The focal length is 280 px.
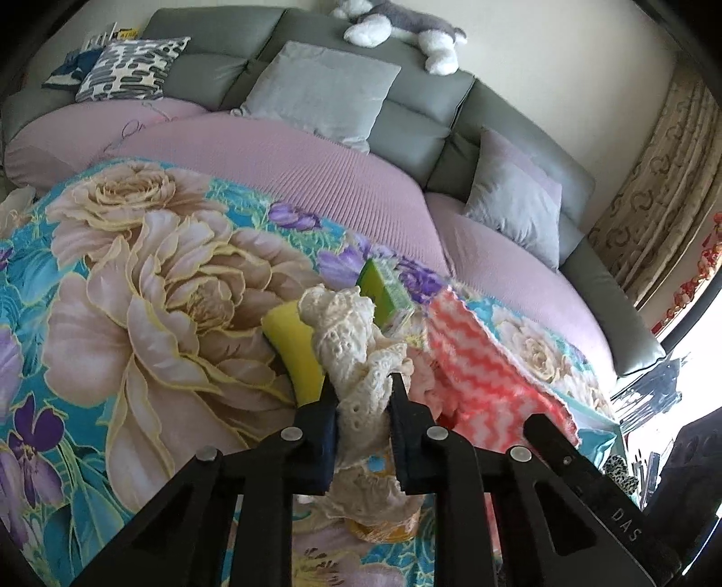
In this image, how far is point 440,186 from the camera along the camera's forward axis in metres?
0.86

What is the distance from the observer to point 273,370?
0.597ft

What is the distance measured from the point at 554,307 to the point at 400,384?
64.2 centimetres

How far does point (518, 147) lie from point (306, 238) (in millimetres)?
981

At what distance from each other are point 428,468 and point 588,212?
1.84m

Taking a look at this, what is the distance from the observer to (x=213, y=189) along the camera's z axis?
0.961 ft

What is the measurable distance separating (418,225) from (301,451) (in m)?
0.49

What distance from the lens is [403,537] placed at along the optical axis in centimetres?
12.6

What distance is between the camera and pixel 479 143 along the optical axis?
799 mm

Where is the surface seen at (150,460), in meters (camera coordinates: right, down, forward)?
(-0.121, 0.087, 0.109)

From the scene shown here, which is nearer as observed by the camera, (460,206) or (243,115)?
(243,115)

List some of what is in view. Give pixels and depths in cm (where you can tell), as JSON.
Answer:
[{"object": "plush dog", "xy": [406, 27]}, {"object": "yellow sponge", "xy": [293, 342], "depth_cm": 17.0}, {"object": "floral blanket", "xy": [135, 289], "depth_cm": 16.4}, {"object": "green box", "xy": [384, 294], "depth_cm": 22.9}, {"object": "cream lace cloth", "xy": [349, 339]}]

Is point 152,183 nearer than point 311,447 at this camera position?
No

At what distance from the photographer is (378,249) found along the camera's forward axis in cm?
35.7

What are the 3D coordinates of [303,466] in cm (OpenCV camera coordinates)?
(-1.6, 4.3, 6.8)

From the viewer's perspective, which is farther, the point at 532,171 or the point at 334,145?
the point at 532,171

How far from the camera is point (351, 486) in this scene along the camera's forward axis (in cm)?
9.8

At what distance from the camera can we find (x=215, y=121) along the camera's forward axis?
1.574 ft
